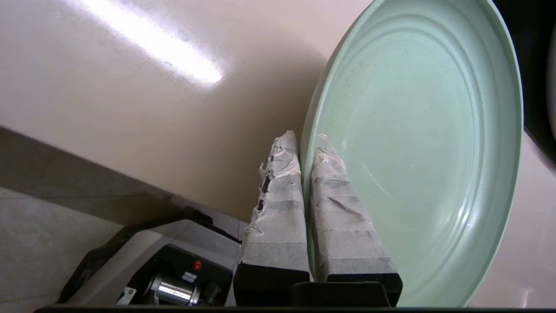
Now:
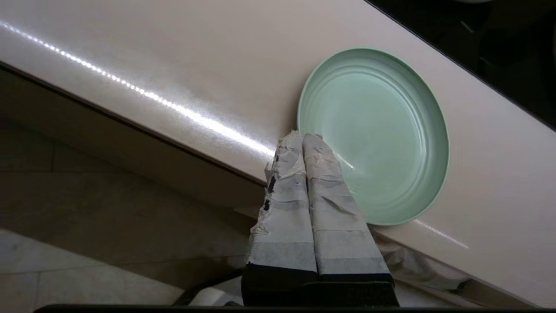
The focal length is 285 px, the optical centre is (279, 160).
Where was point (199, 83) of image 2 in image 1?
[52, 29]
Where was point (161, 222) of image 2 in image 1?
hidden
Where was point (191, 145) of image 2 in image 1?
[40, 133]
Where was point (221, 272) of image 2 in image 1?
[164, 209]
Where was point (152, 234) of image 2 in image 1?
[84, 167]
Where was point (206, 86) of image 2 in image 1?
[67, 36]
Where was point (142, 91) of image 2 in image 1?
out of view
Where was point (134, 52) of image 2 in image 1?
out of view
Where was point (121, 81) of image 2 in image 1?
out of view
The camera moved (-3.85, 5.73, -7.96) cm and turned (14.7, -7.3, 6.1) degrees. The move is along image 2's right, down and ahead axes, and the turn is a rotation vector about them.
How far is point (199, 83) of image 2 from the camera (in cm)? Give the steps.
In image 1: (52, 29)
Lens distortion: small
With the camera's turn undone = (52, 29) rotated by (-14.7, 7.3, -6.1) degrees = (111, 136)
Shift in x = 111 - 199 = -88 px
Pixels from centre = 111 - 279 = -168 px
Depth = (focal length * move right - pixels from centre * move ahead) / shift = (285 * (-3.85) - (-168) * (-7.96)) / (-88) = (-1097.25 - 1337.28) / (-88) = -2434.53 / (-88) = 27.7 cm
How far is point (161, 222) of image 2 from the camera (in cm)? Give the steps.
In image 1: hidden, so can't triangulate
Estimated depth ~ 105.5 cm
